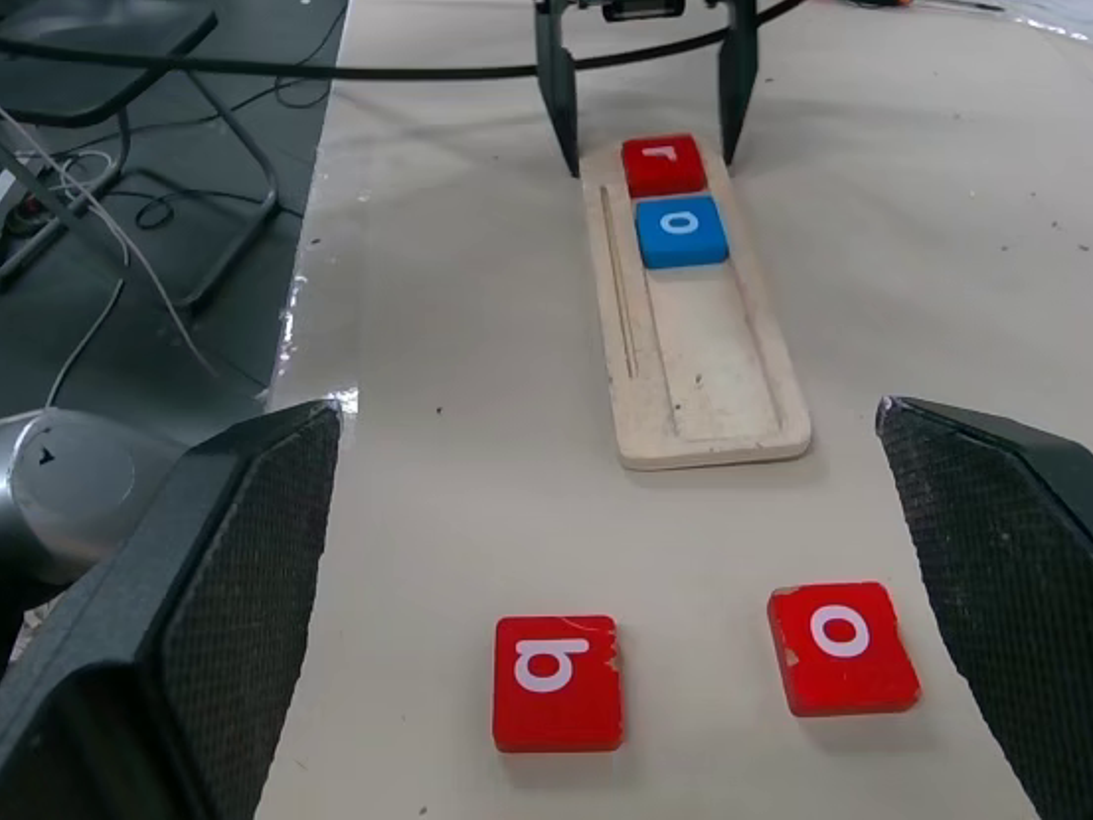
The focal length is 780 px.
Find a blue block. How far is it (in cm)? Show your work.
Position in the image: (678, 228)
Edges: (640, 238), (722, 226)
Span in the image = sqrt((722 - 640)**2 + (238 - 226)**2) = 83 px
Actual span ~ 3.2 cm
Depth = focal length * actual span / span in the image = 780 * 3.2 / 83 = 30.1 cm
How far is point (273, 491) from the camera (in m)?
0.077
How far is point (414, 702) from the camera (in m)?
0.189
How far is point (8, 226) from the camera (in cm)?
157.8
